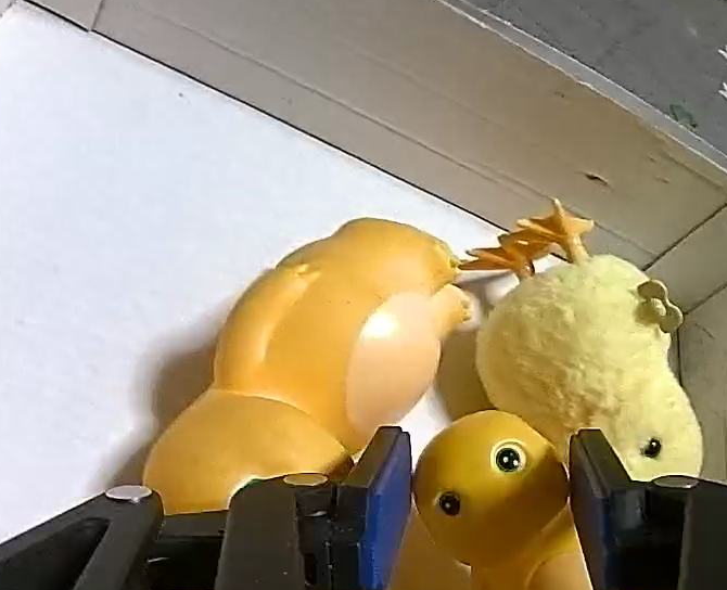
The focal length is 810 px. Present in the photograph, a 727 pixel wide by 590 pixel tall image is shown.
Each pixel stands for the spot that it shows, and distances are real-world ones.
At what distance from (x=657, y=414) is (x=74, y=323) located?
152 millimetres

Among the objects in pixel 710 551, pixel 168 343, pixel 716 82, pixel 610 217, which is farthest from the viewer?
pixel 716 82

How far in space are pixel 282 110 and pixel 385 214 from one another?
4.8 cm

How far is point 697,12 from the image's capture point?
0.477 metres

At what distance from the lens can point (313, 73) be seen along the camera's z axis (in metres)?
0.244

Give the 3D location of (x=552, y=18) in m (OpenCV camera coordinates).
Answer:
(0.094, -0.140, 0.385)

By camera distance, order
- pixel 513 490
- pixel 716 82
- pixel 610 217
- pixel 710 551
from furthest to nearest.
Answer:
pixel 716 82 → pixel 610 217 → pixel 513 490 → pixel 710 551

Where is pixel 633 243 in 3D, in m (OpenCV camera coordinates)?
(0.094, -0.018, 0.271)

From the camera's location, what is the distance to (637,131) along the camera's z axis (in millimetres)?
235

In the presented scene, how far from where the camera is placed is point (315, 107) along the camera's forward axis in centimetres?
25.4

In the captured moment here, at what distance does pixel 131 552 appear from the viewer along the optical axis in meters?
0.085

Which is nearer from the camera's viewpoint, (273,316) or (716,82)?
(273,316)

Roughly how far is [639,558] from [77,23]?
22.9 centimetres

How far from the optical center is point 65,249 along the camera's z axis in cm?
20.7

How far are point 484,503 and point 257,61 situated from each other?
0.157 metres

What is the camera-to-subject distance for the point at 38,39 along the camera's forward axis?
0.236 meters

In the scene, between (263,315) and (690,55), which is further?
(690,55)

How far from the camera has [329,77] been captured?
0.244 metres

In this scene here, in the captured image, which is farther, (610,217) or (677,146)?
(610,217)

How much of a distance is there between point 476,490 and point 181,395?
8.4 centimetres

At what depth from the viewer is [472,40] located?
0.736ft

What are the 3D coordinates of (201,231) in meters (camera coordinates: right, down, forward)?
(-0.047, -0.018, 0.228)

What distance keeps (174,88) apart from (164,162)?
0.031 m
